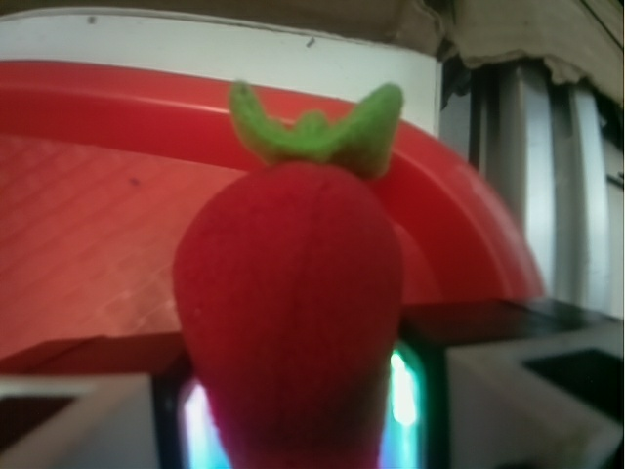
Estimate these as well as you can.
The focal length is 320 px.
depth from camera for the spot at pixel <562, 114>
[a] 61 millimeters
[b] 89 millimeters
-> [b] 89 millimeters
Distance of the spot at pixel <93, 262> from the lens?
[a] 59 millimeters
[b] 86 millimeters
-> [b] 86 millimeters
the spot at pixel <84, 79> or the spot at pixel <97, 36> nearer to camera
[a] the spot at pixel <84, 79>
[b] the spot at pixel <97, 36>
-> [a] the spot at pixel <84, 79>
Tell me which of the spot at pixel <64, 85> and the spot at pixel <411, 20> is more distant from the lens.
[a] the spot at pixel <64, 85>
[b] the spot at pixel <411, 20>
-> [b] the spot at pixel <411, 20>
